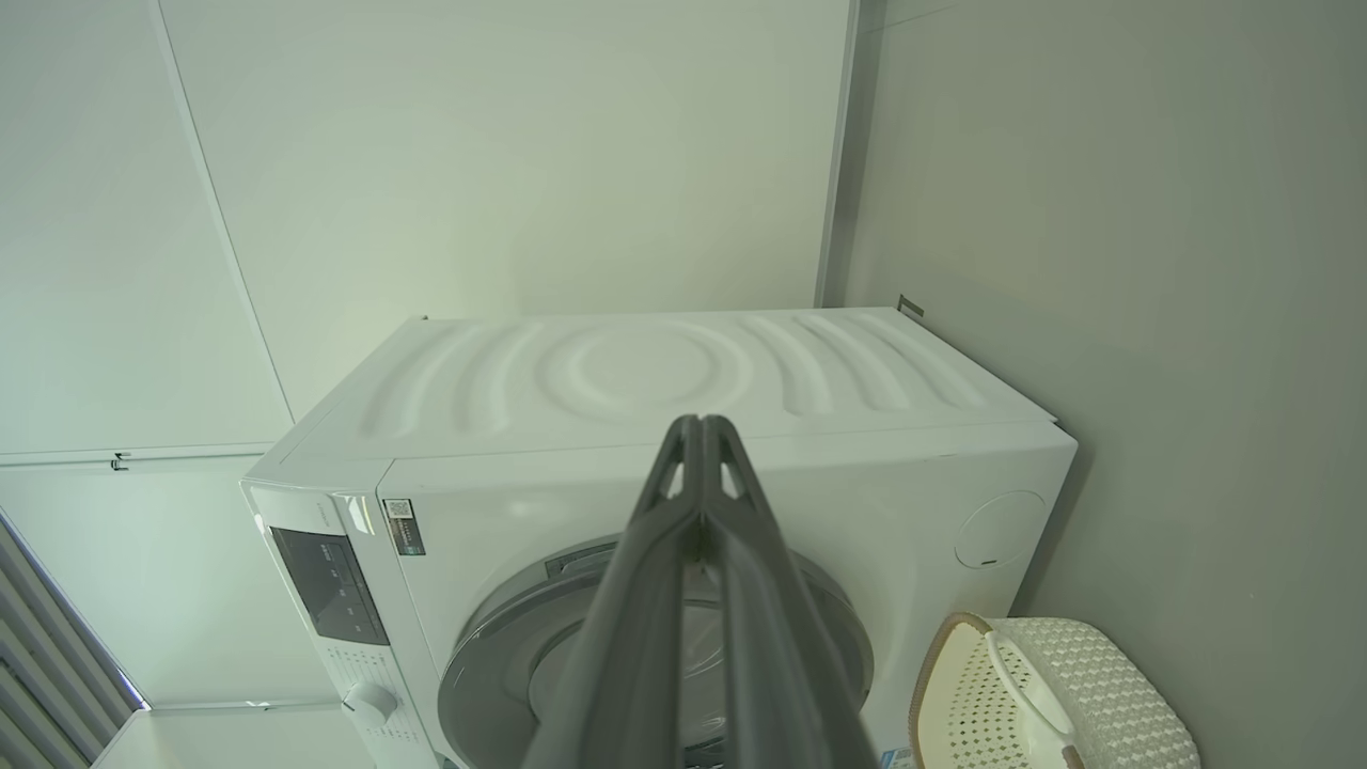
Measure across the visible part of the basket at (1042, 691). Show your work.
Physical size ≈ 26.4 cm
Edges: (915, 691), (1156, 691)
Size in the image = 1156 - 915 = 241 px
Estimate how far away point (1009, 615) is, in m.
0.715
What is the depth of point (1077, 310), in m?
0.587
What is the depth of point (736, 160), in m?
1.004
